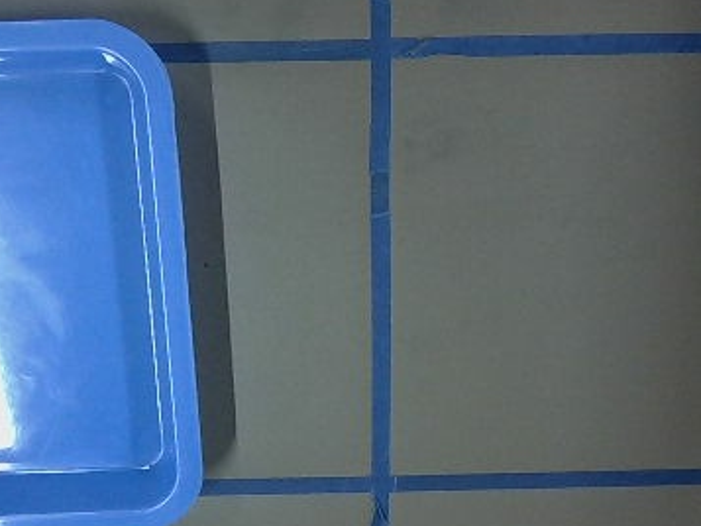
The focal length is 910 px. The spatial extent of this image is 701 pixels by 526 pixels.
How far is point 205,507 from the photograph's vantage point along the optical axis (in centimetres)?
51.7

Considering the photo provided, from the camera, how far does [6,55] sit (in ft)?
1.428

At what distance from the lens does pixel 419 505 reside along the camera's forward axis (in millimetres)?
519

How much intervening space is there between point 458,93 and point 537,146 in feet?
0.161

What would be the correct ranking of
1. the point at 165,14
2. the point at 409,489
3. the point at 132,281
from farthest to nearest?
the point at 409,489
the point at 132,281
the point at 165,14

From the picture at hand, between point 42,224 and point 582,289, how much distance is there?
286 millimetres

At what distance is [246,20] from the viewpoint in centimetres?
44.9

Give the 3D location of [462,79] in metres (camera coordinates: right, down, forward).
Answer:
(0.056, -0.092, 0.458)

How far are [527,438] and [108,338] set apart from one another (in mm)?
236

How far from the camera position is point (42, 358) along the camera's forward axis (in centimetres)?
49.2

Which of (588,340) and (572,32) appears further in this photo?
(588,340)

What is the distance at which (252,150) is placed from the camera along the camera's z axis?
465mm

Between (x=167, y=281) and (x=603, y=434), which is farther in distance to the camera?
(x=603, y=434)

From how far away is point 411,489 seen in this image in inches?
20.33

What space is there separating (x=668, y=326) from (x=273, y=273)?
21.4cm

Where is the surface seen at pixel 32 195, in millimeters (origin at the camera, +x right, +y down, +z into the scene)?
(-163, -35, 469)

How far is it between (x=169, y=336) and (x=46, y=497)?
0.121 meters

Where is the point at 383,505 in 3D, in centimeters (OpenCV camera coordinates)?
(1.9, 13.8, 51.9)

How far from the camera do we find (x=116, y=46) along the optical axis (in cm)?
42.3

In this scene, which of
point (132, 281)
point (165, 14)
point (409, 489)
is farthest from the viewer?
point (409, 489)

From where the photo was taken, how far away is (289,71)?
1.495 ft

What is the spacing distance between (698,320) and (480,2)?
20.7 cm

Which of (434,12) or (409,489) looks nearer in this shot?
(434,12)
